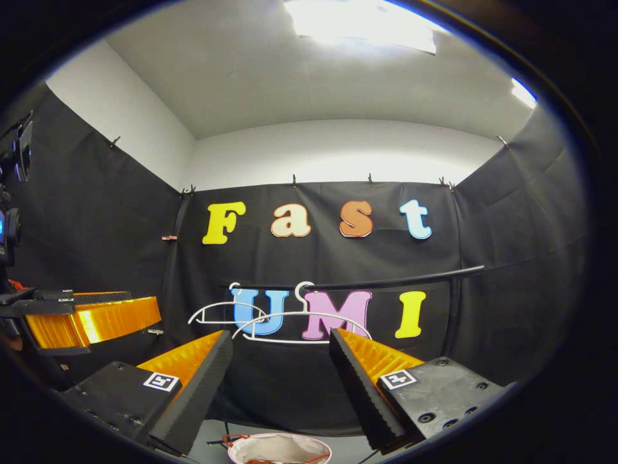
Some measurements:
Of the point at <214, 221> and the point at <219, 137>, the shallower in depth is the point at <214, 221>.
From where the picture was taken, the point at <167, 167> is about 5.7 ft away.
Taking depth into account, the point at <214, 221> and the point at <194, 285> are 1.6 ft apart.
